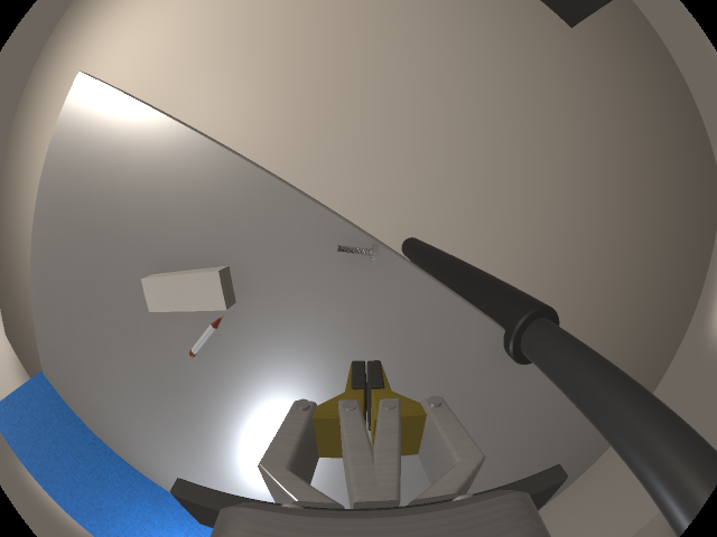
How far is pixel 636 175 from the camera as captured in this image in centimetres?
99.4

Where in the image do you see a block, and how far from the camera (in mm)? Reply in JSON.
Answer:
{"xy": [189, 290], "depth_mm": 257}

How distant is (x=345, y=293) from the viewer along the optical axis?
287 mm

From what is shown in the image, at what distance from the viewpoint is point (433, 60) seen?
0.90 meters

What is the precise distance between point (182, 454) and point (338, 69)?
141.8 centimetres

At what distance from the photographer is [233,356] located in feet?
1.00

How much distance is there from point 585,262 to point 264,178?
1.68m

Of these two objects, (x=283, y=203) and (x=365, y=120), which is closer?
(x=283, y=203)

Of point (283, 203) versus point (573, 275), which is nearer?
point (283, 203)

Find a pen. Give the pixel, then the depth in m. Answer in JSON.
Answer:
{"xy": [205, 337], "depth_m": 0.288}

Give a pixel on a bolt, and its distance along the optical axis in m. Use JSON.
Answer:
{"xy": [361, 251], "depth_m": 0.264}

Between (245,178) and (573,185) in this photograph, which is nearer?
(245,178)

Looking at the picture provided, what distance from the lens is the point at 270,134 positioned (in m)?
0.98

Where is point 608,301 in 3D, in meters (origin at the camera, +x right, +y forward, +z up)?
(1.711, 1.188, -0.226)

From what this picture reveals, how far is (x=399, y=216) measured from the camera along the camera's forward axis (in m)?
1.07

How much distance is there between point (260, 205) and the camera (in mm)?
264

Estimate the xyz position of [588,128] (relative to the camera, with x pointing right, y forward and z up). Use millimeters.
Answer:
(1359, 948, 830)

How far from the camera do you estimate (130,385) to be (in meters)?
0.32

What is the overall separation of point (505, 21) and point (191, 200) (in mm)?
1750

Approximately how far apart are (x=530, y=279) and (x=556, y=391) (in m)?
0.97
